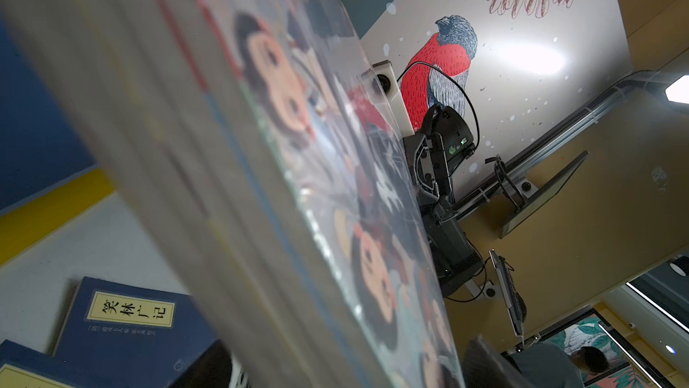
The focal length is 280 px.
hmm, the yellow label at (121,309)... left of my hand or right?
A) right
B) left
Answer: B
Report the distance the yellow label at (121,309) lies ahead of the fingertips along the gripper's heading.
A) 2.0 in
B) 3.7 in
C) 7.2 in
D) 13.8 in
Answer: C
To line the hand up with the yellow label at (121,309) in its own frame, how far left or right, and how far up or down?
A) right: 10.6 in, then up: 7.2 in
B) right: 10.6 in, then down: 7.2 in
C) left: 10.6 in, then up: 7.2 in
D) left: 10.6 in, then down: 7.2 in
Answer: D
